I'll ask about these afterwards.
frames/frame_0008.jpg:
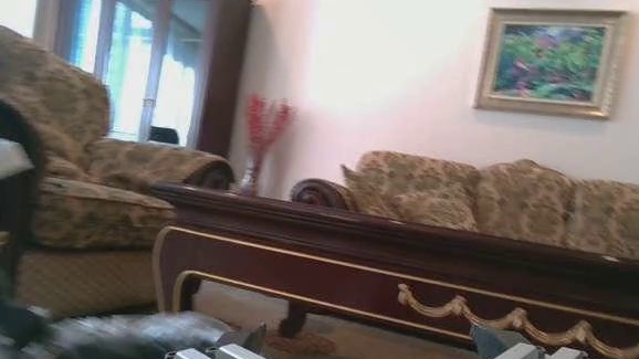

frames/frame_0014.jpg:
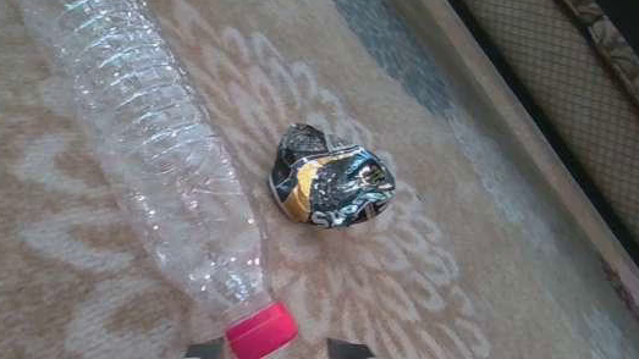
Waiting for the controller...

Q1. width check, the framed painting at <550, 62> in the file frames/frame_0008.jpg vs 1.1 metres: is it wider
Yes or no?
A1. no

